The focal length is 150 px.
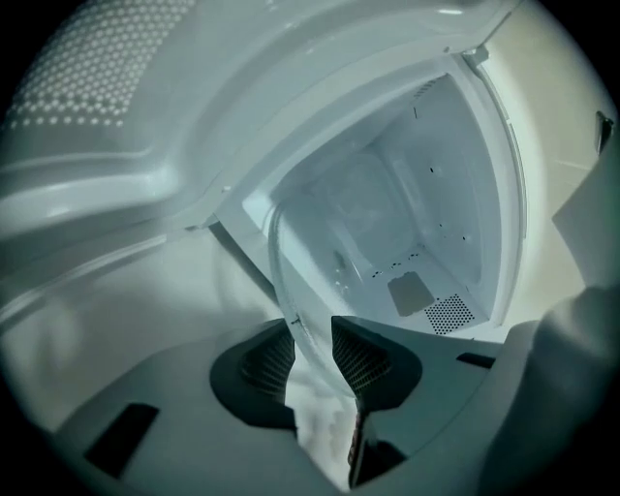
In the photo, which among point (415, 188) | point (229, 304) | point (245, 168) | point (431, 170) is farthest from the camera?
point (415, 188)

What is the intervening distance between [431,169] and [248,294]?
29.9 centimetres

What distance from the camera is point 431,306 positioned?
0.197 metres

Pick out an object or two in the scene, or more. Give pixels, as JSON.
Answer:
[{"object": "glass turntable plate", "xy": [300, 291]}]

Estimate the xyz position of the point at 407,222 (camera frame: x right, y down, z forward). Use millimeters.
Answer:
(229, -56, 309)

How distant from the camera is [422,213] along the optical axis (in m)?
0.258

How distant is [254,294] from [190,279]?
0.198ft

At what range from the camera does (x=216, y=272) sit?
4.38 inches

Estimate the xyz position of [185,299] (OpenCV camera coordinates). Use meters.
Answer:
(-0.089, 0.038, 0.081)

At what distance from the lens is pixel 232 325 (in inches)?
4.04

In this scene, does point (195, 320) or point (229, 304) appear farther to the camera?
point (229, 304)

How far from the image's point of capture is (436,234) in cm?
24.6

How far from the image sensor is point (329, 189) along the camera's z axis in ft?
0.991

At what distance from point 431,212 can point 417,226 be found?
0.230ft

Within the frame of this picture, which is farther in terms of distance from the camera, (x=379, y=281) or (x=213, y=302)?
(x=379, y=281)

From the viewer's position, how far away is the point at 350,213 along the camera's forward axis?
1.054 ft

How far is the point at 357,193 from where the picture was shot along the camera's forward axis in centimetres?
30.0

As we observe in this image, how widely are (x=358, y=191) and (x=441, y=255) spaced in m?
0.226
